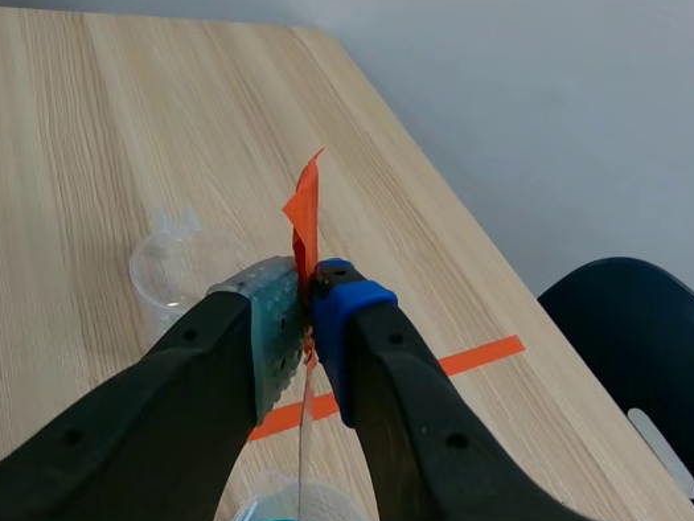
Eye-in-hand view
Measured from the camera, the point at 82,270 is 47.0 centimeters away.
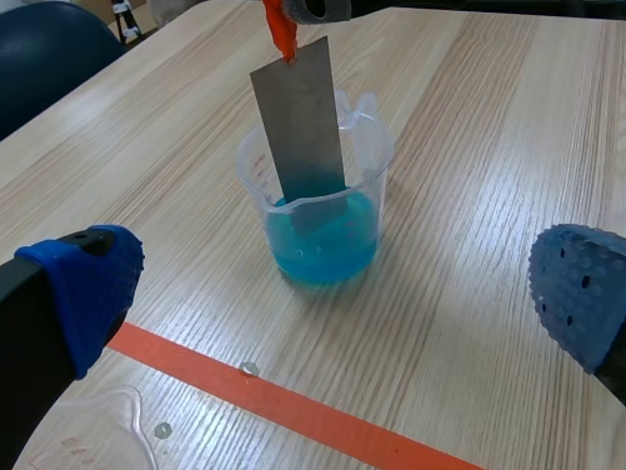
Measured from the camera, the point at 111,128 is 50.2 centimeters away.
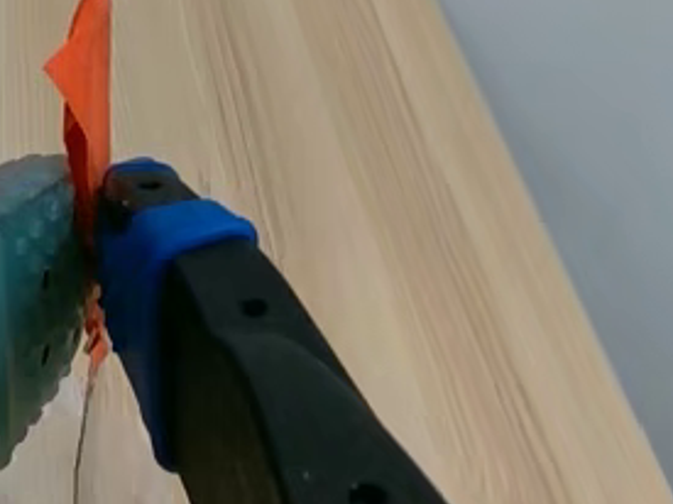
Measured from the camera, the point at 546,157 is 94.8 centimeters away.
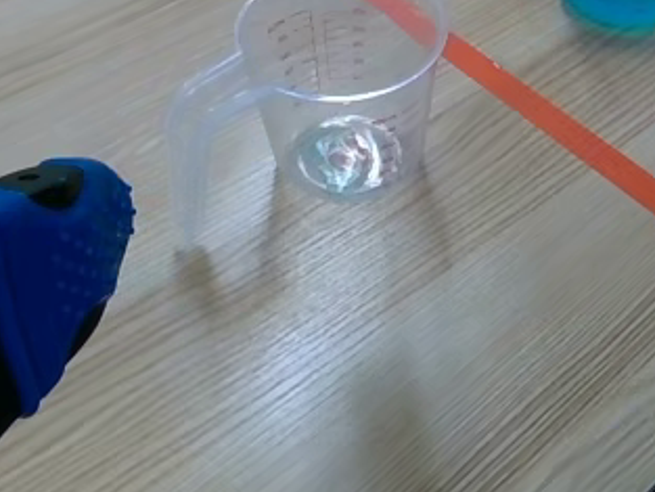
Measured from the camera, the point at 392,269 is 38.6 centimeters away.
